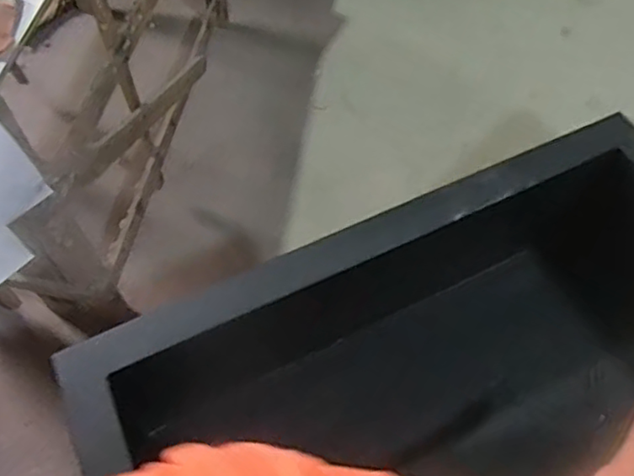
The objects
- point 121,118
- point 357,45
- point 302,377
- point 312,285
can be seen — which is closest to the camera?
point 312,285

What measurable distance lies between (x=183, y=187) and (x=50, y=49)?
0.68 meters

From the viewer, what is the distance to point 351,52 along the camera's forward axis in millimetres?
1723

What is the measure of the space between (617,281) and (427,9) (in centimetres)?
157.4

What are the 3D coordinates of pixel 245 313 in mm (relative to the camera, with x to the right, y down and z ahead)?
(-53, 54, 466)

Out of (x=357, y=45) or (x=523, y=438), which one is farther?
(x=357, y=45)

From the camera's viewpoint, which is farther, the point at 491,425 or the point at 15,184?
the point at 15,184

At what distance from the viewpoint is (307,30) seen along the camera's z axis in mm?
2093

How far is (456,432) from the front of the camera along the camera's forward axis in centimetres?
58.9

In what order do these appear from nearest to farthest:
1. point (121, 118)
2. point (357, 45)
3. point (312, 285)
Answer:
point (312, 285) → point (121, 118) → point (357, 45)

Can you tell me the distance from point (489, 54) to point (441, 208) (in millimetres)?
1445

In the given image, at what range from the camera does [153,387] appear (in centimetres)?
44.9

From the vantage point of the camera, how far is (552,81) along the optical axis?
172.0 cm

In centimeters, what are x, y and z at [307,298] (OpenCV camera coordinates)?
(-0.8, 4.6, 49.7)

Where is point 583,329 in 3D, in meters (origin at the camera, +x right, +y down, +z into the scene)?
(0.254, 0.085, 0.620)

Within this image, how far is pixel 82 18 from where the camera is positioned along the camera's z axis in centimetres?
191.0

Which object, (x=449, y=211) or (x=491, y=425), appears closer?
(x=449, y=211)

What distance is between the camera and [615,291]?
61.0cm

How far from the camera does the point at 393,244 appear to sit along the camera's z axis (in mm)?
489

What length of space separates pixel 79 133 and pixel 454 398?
2.446ft

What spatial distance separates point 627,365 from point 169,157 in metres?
1.22

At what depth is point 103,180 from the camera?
1531 mm

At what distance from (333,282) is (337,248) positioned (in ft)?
0.12
